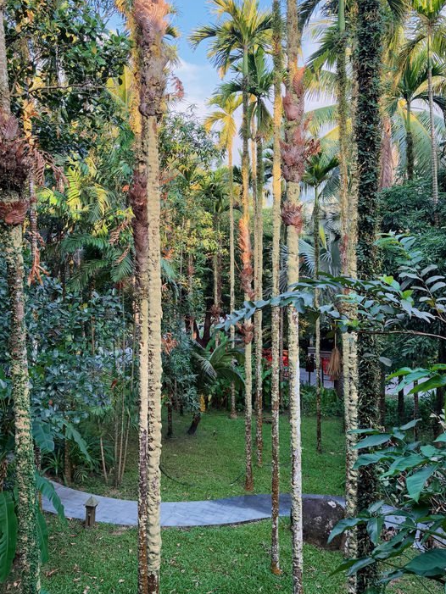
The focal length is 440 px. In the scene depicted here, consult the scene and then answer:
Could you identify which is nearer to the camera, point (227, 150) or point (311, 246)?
point (227, 150)

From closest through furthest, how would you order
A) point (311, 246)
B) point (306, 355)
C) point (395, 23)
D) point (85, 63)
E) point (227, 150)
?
point (85, 63)
point (395, 23)
point (227, 150)
point (311, 246)
point (306, 355)

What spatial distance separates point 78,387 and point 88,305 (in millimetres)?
1921

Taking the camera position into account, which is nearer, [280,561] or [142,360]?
[142,360]

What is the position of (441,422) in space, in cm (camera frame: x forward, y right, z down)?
(248, 123, 71)

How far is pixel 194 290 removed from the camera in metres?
16.6

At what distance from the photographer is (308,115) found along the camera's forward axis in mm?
6157

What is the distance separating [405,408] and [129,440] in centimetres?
1162

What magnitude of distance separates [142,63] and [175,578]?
726cm

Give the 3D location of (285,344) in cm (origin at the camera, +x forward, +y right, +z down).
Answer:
(2247, 319, 244)

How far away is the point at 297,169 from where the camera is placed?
602cm

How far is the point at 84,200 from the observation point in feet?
32.1

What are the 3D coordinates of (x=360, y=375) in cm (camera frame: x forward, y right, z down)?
(401, 126, 72)

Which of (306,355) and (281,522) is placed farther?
(306,355)

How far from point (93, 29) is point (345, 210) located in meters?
5.58

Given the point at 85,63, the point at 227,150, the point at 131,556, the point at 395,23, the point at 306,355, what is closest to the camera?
the point at 85,63

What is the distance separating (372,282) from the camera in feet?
6.66

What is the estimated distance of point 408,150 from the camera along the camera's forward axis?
49.6 ft

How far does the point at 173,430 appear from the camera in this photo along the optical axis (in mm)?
15353

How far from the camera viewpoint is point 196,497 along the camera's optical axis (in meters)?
10.2

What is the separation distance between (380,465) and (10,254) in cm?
340

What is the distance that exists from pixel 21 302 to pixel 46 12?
12.0 ft

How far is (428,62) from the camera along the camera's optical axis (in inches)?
490
